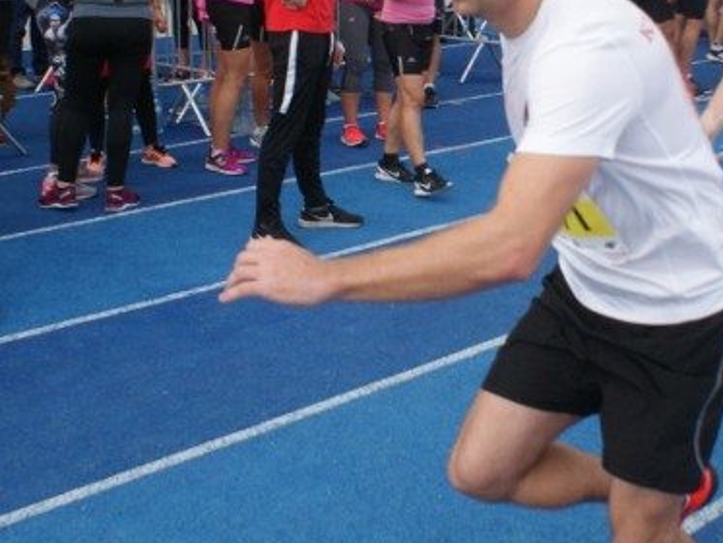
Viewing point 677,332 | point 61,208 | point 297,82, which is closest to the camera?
point 677,332

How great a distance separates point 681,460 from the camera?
2575 mm

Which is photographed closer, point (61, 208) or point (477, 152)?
point (61, 208)

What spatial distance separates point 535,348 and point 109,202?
5.21m

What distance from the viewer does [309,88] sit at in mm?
6351

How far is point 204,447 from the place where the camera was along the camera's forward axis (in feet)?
14.2

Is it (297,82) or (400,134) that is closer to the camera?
(297,82)

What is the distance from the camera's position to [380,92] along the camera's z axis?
8780mm

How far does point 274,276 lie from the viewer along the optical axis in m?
2.16

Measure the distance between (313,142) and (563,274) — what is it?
399 centimetres

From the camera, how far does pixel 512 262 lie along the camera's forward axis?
2116mm

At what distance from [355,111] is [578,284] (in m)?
6.88

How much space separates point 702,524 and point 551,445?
1093 mm

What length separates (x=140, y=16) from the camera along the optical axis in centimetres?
712

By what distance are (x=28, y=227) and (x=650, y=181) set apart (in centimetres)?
538

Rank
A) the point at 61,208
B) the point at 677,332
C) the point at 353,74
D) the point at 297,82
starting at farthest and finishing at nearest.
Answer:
the point at 353,74
the point at 61,208
the point at 297,82
the point at 677,332

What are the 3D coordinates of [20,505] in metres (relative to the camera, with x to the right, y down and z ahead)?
(-1.08, 0.74, 4.00)

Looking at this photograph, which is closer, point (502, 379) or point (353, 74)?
point (502, 379)

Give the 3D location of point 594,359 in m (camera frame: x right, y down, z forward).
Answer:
(0.53, 0.20, 2.68)

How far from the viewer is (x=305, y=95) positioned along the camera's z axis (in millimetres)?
6333

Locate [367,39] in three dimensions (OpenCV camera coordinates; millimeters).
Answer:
(44, -1821, 9286)

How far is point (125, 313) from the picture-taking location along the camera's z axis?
5750 millimetres

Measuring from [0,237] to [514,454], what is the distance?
16.1 feet
